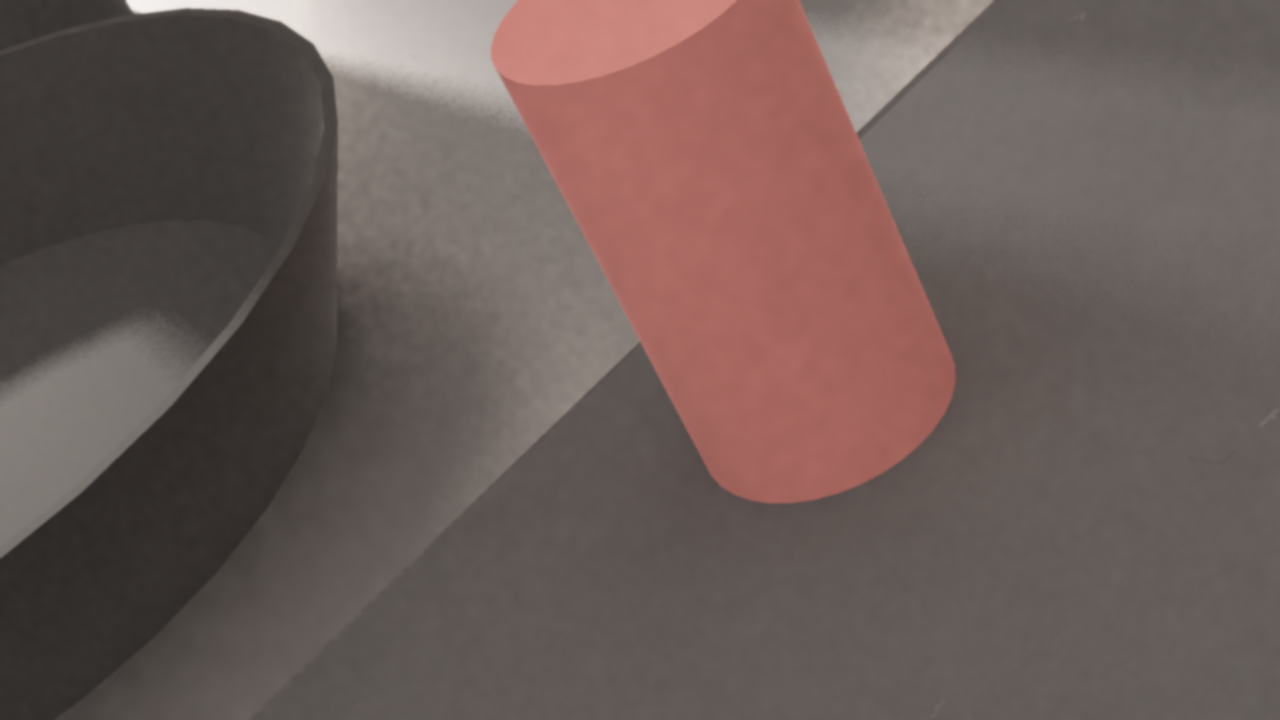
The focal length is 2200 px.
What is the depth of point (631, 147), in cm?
31.3
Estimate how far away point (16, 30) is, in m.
0.603
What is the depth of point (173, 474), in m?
0.375
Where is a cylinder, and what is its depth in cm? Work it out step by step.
Location: (736, 231)
Edges: (610, 284), (863, 150)
Size in pixels = √((863 - 610)² + (284 - 150)²) = 286 px
Real size ≈ 4.4 cm
Distance = focal length · real size / size in pixels = 2200 · 4.4 / 286 = 33.8 cm
